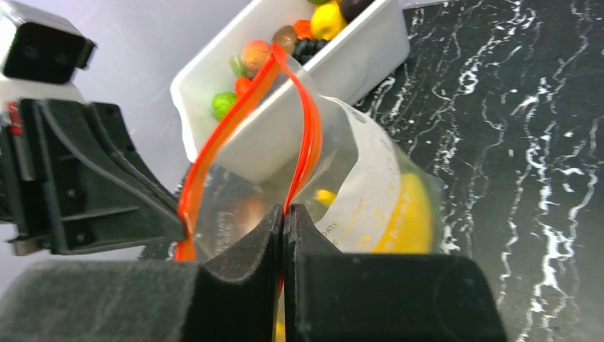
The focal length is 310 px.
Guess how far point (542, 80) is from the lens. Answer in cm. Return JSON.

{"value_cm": 39.7}

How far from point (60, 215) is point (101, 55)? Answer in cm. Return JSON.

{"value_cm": 56.2}

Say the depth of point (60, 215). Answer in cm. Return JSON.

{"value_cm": 19.0}

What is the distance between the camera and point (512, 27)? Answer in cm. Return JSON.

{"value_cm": 45.5}

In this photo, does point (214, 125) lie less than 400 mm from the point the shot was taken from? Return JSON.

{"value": false}

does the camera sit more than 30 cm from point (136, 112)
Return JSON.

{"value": true}

